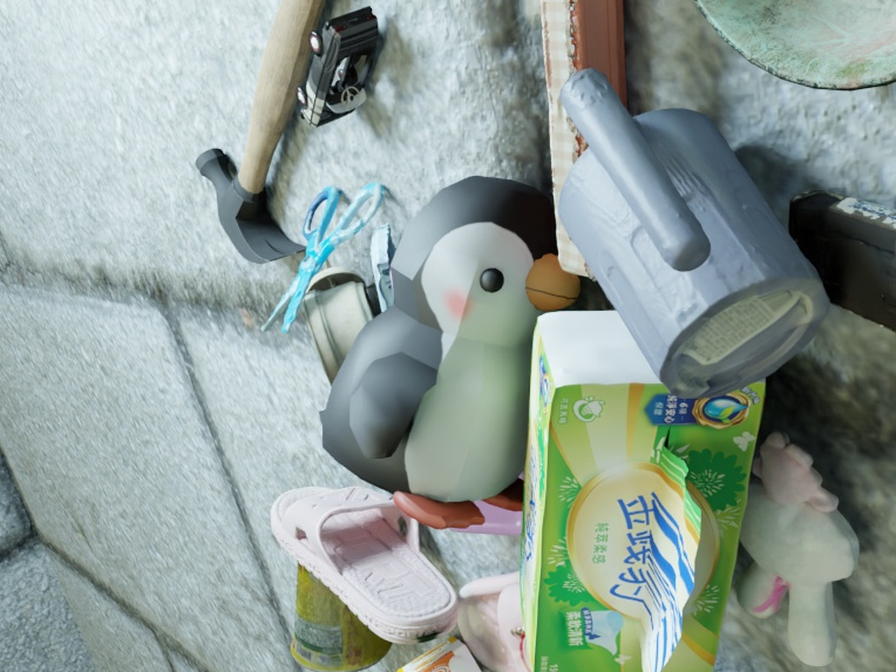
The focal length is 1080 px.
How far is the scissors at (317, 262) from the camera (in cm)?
77.9
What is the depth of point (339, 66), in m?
0.68
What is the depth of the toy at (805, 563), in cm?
55.2
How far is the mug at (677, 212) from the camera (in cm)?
46.2
